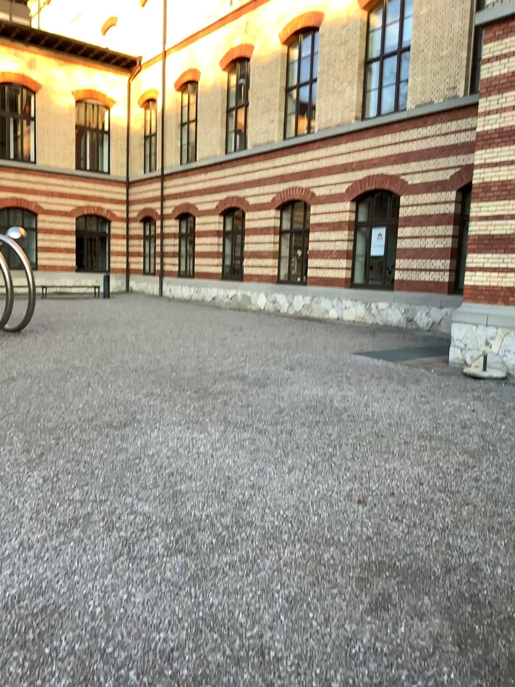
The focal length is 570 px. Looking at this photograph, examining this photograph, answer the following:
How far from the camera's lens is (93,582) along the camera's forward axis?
2752 millimetres

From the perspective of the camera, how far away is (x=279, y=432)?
491 cm

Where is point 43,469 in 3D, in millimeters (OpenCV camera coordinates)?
(-1519, 950, 4047)

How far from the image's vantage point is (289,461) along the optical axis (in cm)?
436

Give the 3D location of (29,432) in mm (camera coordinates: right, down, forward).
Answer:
(-1871, 792, 4691)

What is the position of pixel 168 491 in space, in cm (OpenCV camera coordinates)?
(-59, 105, 385)

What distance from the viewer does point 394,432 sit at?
490cm

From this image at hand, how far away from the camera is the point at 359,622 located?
2494 mm

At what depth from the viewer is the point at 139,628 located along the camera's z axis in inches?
95.8

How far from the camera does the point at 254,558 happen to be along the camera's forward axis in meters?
3.02

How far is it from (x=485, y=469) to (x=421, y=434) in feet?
2.29

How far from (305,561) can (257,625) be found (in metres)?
0.59

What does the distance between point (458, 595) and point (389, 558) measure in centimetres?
42

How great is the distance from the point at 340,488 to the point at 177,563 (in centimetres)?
141

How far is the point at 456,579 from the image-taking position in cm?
284

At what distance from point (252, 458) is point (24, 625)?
2.21m

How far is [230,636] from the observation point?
2404 millimetres
